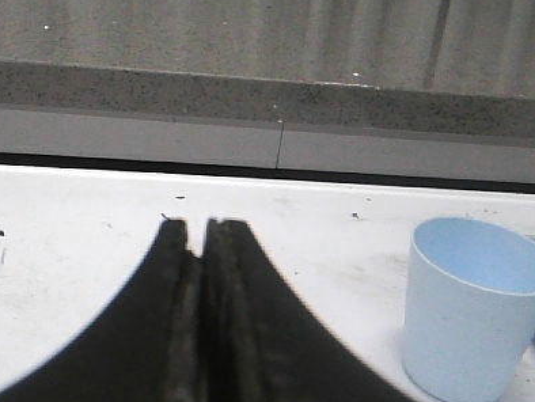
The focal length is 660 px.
[request] how long the cup in real life
I need it in mm. Roughly is fine. Just the number.
[reply] 103
